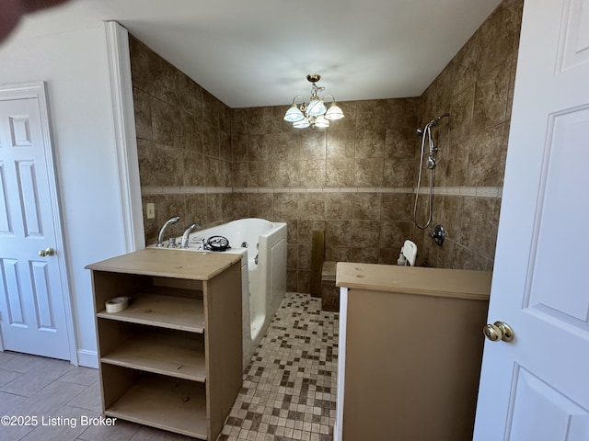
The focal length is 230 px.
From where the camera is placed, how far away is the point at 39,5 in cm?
130

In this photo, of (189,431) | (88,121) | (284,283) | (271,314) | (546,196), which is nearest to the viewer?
(546,196)

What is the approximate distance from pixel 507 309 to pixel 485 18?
65.7 inches

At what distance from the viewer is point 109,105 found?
4.93ft

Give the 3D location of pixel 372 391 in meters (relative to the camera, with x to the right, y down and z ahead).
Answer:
(0.34, 0.75, 1.03)

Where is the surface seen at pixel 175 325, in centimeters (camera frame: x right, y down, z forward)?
(-59, 52, 116)

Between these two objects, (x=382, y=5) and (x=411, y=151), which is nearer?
(x=382, y=5)

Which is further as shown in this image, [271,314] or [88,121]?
[271,314]

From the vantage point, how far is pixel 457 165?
169cm

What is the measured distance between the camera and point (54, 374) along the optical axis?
65.6 inches

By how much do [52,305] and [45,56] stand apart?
1742 millimetres

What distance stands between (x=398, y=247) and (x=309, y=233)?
1091 millimetres

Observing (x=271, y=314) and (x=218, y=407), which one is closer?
(x=218, y=407)

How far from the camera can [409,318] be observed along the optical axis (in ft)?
3.18

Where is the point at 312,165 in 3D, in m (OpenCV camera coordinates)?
(0.22, -0.68, 2.89)

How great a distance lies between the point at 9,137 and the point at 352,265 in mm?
2483

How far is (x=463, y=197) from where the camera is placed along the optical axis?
1595mm

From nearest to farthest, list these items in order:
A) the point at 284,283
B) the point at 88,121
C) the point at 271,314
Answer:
the point at 88,121, the point at 271,314, the point at 284,283

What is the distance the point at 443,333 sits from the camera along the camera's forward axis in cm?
96

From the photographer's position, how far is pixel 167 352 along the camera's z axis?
134 centimetres

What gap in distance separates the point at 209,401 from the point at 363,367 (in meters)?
0.77

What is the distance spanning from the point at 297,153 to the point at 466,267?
2089 mm

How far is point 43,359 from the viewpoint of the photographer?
5.95ft
